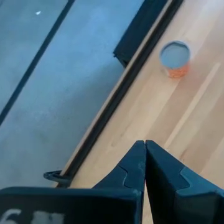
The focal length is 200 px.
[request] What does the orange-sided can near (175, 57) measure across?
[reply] 6.1 cm or so.
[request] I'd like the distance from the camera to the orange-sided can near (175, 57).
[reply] Its depth is about 43.2 cm.
